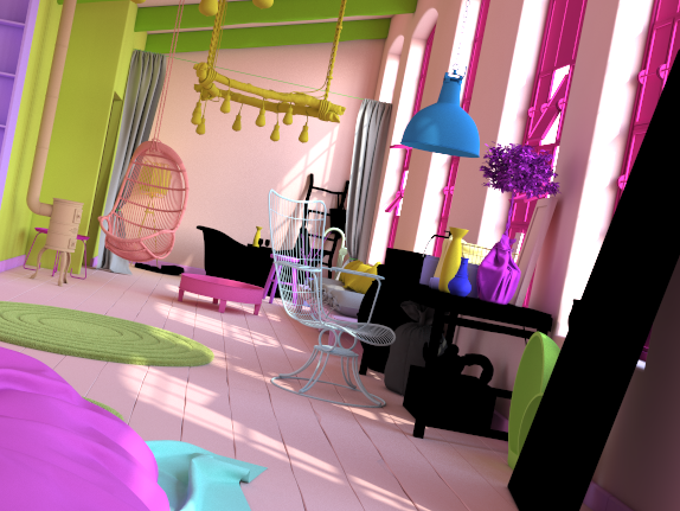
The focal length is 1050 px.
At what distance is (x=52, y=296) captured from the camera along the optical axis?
9.03 meters

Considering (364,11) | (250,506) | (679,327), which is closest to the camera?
(250,506)

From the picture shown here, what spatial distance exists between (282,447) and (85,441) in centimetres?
215

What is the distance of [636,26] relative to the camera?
239 inches

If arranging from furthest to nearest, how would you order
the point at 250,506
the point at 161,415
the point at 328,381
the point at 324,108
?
1. the point at 324,108
2. the point at 328,381
3. the point at 161,415
4. the point at 250,506

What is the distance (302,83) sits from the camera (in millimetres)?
15016

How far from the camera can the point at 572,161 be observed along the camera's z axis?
6.30 m

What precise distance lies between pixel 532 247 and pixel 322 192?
884cm

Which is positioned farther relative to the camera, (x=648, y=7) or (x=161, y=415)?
(x=648, y=7)

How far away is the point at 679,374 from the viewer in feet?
14.8

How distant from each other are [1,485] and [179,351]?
4744 millimetres

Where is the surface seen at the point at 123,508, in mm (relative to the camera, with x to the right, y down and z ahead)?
(-549, 641, 2654)

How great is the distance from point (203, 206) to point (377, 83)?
3.06 m

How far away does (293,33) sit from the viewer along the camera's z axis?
48.5 feet

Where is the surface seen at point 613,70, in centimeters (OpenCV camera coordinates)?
(153, -104, 605)

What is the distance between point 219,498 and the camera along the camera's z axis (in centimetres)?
390

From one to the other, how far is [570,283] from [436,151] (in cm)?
158

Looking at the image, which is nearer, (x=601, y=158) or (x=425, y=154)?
(x=601, y=158)

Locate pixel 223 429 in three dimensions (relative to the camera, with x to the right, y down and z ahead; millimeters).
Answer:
(-568, 845, 5106)

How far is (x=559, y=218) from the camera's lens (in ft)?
20.8

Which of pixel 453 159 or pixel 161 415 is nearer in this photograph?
pixel 161 415

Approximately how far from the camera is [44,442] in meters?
2.73

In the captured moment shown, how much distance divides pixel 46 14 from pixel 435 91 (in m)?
3.97
